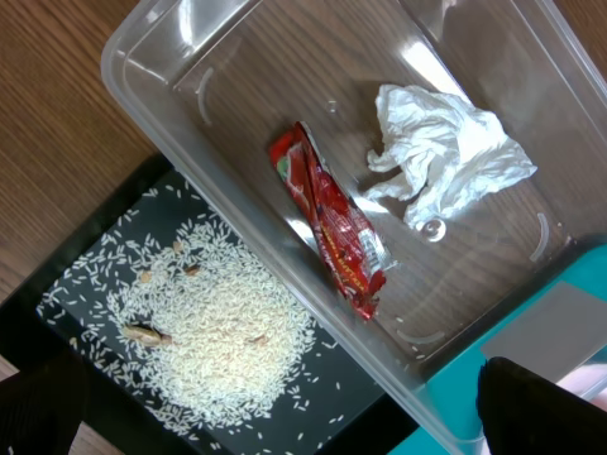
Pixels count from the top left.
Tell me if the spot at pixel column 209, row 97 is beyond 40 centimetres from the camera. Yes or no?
No.
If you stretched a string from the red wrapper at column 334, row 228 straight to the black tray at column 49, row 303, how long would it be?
21.8 centimetres.
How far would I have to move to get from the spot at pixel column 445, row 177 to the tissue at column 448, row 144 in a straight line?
2.0 centimetres.
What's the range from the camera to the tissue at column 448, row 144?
24.8 centimetres.
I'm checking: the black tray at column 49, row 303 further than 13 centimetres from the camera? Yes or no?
Yes.
